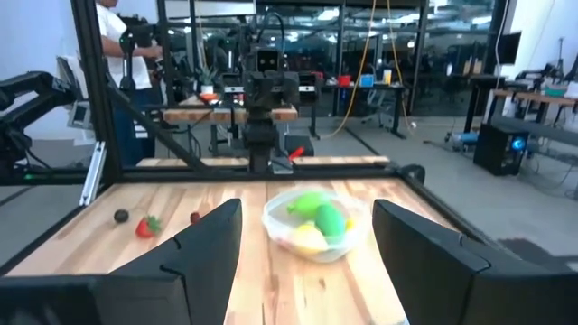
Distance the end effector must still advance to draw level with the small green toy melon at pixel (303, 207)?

The approach depth from the fingertips to the small green toy melon at pixel (303, 207) is about 37.1cm.

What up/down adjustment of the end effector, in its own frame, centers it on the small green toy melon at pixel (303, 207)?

The up/down move of the end effector in its own frame that lines it up with the small green toy melon at pixel (303, 207) is 20.7cm down.

